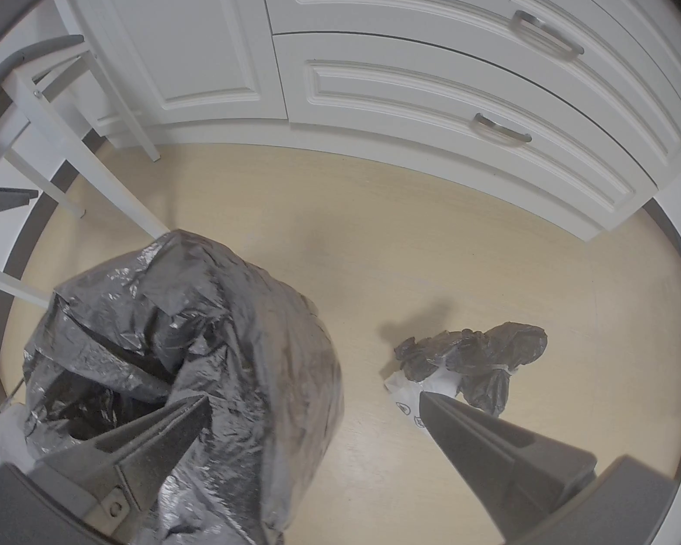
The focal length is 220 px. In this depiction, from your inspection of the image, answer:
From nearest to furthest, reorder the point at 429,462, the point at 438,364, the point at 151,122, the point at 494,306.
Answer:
the point at 438,364 → the point at 429,462 → the point at 494,306 → the point at 151,122

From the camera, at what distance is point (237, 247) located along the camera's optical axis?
39.1cm

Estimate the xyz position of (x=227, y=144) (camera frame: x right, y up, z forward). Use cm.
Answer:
(-29.5, 35.1, 51.2)

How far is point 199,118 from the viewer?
42.4cm

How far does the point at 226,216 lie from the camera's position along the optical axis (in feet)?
1.37

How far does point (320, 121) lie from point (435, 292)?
1.281 ft

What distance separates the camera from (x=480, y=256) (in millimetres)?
399

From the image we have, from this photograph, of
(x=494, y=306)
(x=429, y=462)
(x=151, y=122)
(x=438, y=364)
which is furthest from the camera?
(x=151, y=122)

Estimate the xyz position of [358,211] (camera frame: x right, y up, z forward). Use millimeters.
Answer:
(35, 117, 427)

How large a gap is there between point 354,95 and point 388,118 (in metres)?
0.07

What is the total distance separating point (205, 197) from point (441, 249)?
0.51m

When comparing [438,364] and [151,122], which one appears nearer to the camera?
[438,364]

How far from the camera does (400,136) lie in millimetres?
395

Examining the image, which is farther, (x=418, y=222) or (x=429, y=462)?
(x=418, y=222)

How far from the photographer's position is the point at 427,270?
1.259 feet

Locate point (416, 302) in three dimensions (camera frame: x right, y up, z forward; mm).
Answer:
(126, -48, 361)

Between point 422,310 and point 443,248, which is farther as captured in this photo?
point 443,248

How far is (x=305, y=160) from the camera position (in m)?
0.48

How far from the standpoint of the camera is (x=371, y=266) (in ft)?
1.26

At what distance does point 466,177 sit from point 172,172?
28.65 inches

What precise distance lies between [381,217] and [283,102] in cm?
30.3

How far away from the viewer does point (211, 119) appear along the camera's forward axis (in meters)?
0.43

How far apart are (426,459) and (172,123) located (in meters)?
0.94
